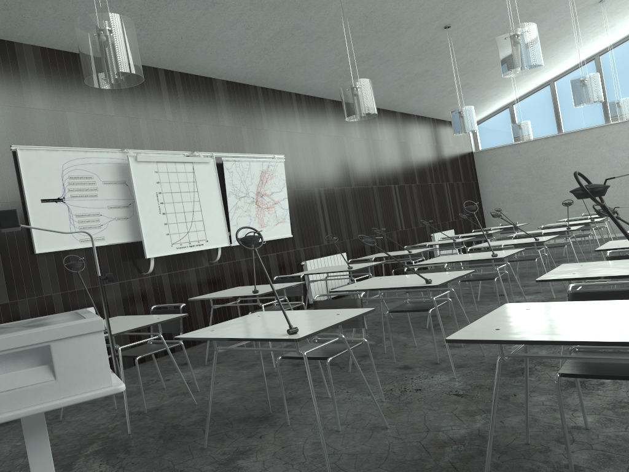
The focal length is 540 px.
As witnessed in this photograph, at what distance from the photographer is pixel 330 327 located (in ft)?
8.72

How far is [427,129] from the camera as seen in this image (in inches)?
475

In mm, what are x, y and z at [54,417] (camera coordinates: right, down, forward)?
(-1979, 1384, 4154)

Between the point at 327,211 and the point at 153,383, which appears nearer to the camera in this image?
the point at 153,383

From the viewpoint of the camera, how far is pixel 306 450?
286cm

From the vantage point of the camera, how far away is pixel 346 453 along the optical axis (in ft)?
9.03

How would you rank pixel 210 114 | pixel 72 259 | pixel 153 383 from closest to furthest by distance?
pixel 153 383 < pixel 72 259 < pixel 210 114

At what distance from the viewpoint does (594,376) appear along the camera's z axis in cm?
218

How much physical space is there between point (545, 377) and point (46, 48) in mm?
5276

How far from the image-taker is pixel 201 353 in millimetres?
5813

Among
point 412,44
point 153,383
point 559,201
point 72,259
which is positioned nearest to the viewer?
point 153,383

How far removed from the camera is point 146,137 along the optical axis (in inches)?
240

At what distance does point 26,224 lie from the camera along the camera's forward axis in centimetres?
492

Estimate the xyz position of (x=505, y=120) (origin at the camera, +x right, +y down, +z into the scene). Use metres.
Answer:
(4.82, -2.91, 13.76)

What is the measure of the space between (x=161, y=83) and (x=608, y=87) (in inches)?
412

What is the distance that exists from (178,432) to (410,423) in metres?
1.45

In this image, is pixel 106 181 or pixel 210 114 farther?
pixel 210 114

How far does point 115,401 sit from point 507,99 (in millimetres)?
11963

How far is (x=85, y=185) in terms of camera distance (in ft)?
17.7

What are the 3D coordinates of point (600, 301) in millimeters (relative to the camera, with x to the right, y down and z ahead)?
(1220, 279, 2324)

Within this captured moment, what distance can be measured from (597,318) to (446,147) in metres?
11.2

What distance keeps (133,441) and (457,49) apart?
8.13m

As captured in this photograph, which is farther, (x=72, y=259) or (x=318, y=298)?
(x=318, y=298)
